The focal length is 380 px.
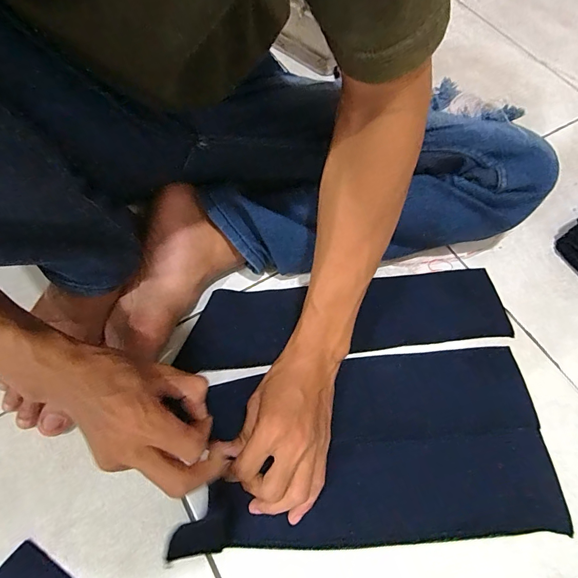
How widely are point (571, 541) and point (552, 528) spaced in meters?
0.02

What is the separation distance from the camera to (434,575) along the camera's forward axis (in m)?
0.33

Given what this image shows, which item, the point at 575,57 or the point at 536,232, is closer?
the point at 536,232

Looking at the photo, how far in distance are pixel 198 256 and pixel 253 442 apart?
0.20 metres

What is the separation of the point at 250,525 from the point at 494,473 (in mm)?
235

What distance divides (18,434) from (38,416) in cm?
3.2

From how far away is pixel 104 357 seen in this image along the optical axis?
28.6 centimetres

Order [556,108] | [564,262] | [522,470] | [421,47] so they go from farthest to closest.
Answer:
[556,108], [564,262], [522,470], [421,47]

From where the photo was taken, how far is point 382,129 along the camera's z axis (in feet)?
0.96

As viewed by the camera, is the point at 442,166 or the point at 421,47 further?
the point at 442,166

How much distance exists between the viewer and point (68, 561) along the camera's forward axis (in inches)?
12.55

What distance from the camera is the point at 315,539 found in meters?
0.34

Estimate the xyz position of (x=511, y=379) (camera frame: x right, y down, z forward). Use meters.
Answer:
(0.236, 0.096, 0.403)

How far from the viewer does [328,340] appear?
1.148 feet

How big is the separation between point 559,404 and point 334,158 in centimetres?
34.0

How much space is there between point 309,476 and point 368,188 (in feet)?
0.81

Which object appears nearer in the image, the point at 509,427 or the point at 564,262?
the point at 509,427

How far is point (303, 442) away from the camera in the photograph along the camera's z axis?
315mm

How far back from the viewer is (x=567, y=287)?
1.508 feet

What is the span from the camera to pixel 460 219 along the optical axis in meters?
0.41

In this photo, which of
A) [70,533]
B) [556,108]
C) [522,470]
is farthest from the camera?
[556,108]

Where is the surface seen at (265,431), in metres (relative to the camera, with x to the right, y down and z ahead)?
(-0.019, 0.116, 0.310)

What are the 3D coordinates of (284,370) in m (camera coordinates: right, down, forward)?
(-0.004, 0.074, 0.347)
